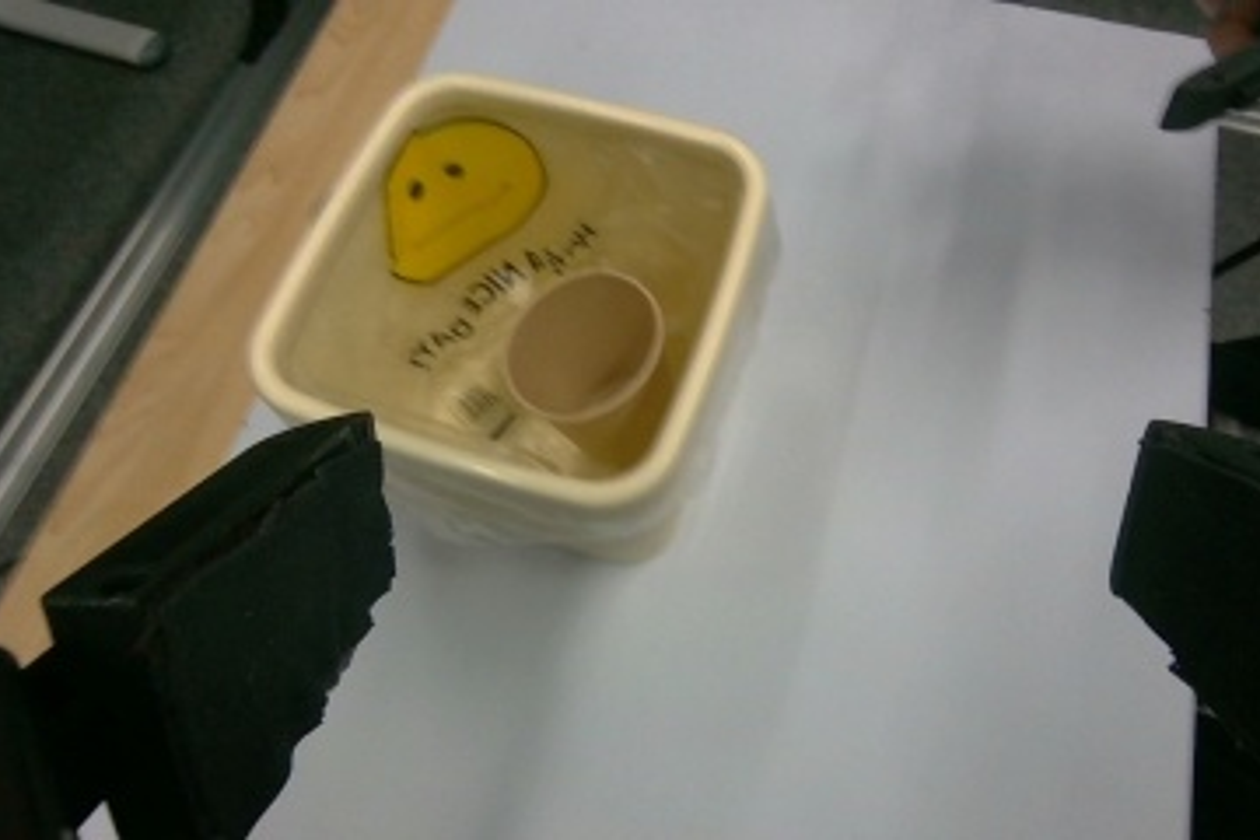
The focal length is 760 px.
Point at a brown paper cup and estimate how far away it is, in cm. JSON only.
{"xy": [586, 348], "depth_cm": 35.7}
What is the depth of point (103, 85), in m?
1.361
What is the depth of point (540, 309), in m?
0.343
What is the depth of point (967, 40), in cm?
50.1
